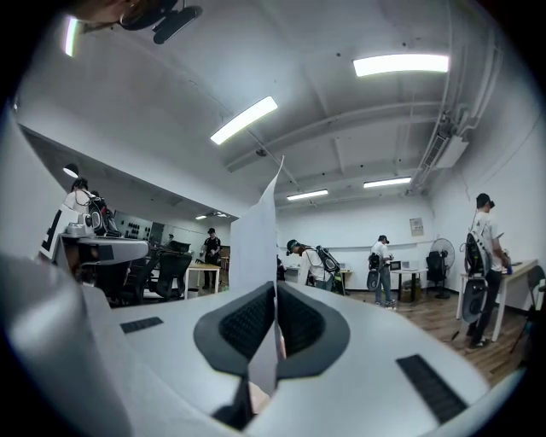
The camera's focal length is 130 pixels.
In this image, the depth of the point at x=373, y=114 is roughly 159 cm.
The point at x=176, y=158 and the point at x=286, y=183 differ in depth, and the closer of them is the point at x=176, y=158.
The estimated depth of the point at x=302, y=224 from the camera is 495 cm.
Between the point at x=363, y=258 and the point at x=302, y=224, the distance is 247 cm.
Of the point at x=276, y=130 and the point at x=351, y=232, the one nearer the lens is the point at x=276, y=130.
